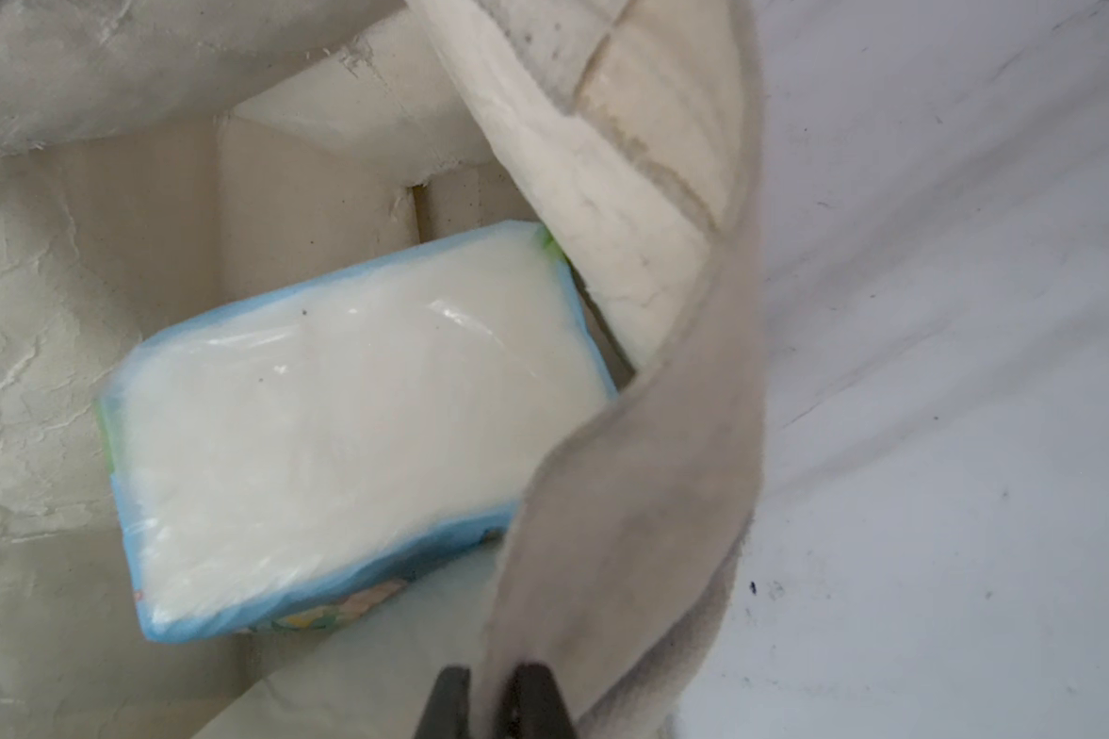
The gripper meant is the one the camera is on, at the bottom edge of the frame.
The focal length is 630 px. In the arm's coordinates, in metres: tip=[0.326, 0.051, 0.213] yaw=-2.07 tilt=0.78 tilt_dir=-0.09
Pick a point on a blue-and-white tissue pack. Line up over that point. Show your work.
Blue-and-white tissue pack: pixel (332, 429)
Where the gripper would land: (494, 705)
Offset right in the image ≈ -0.048 m
Offset up in the image ≈ 0.044 m
Image right, in the arm's axes = (cos(yaw), sin(yaw)) = (cos(-2.07), sin(-2.07)) = (-0.479, -0.878)
Image up, in the arm's axes = (-sin(yaw), cos(yaw)) = (0.878, -0.479)
Move = offset right × image right + offset up × image up = -0.048 × (-0.479, -0.878) + 0.044 × (0.878, -0.479) = (0.062, 0.021) m
Target = tip + move = (0.326, 0.051) + (0.062, 0.021) = (0.388, 0.072) m
Distance to move = √(0.062² + 0.021²) = 0.065 m
Lined up before moving (within 0.02 m)? 0.065 ≥ 0.02, so no
